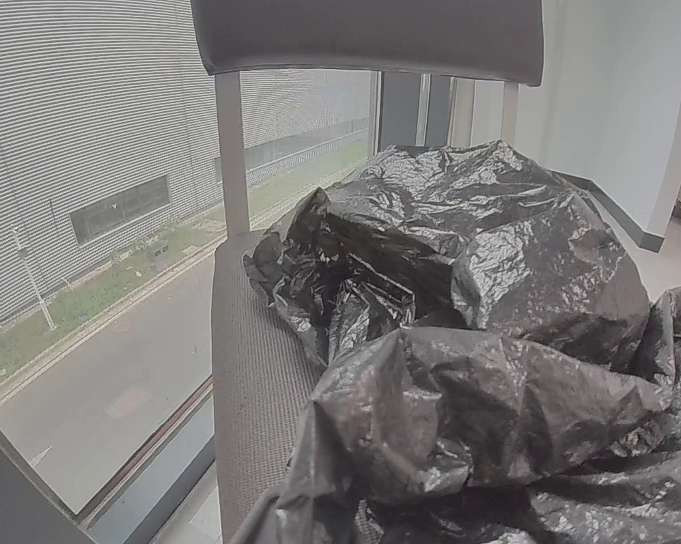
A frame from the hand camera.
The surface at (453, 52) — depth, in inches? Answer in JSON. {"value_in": 13.3}
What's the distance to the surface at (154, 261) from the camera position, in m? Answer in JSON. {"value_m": 0.468}
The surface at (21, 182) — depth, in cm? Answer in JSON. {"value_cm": 26.3}
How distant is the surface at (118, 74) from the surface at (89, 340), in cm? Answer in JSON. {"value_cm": 33.7}
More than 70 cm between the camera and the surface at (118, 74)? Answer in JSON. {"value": false}
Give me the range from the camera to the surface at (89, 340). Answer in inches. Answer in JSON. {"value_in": 14.8}
